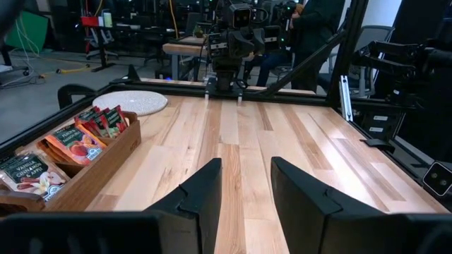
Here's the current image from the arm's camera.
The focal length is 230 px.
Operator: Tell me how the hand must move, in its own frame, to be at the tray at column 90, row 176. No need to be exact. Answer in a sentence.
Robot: Relative to the jaws and in their own frame, the tray is 0.20 m left, 0.11 m down and 0.17 m forward.
